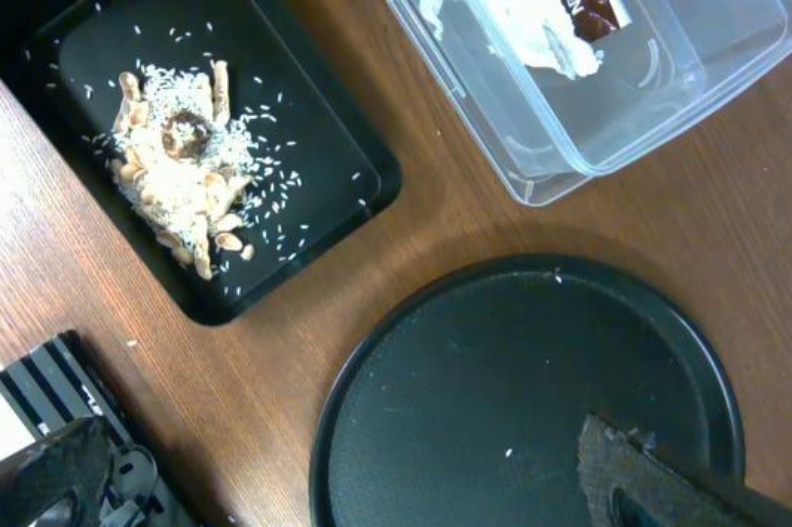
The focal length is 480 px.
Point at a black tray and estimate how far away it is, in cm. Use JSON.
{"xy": [72, 36], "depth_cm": 36.1}
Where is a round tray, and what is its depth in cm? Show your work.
Position in the image: (537, 340)
Edge pixels: (329, 395), (731, 392)
Size in the image = sqrt((731 - 329)^2 + (395 - 392)^2) = 402 px
True size: about 33.7 cm
Distance from the camera = focal length * true size / size in the image = 480 * 33.7 / 402 = 40.2 cm
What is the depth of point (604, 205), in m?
0.403
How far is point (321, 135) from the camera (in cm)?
37.8
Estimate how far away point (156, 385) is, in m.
0.383
